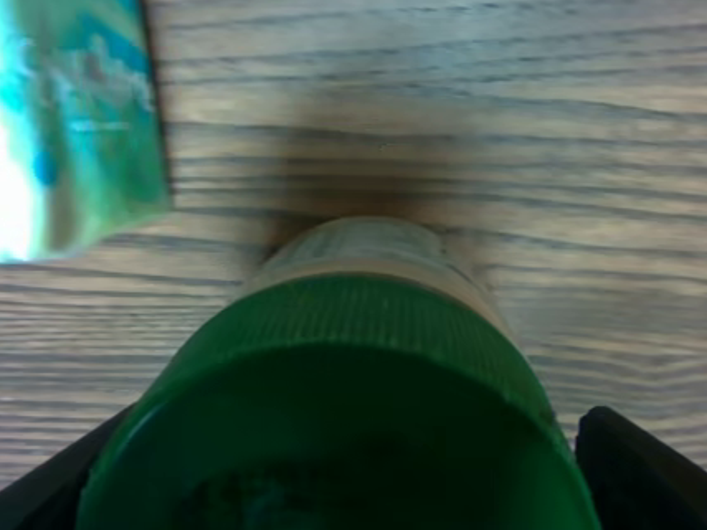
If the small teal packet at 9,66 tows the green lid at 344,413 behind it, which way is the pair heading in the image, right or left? left
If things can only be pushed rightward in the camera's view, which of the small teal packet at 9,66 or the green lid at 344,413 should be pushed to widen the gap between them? the green lid
